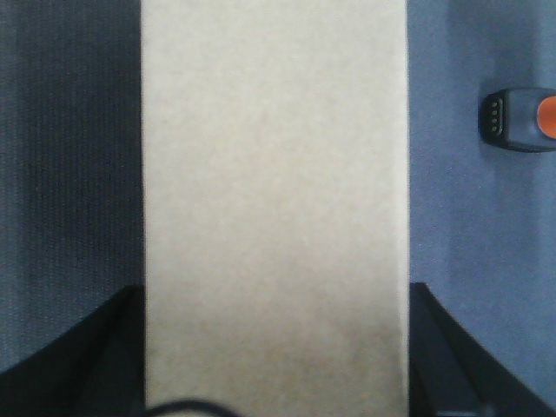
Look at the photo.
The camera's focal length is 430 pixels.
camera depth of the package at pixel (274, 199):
8.1 centimeters
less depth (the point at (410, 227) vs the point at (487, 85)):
the point at (410, 227)
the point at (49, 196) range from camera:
20.9 centimeters
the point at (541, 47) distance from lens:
36.7 centimeters
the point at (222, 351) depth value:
7.9 centimeters
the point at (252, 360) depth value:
7.8 centimeters
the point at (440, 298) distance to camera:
31.7 centimeters
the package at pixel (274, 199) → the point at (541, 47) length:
38.7 centimeters
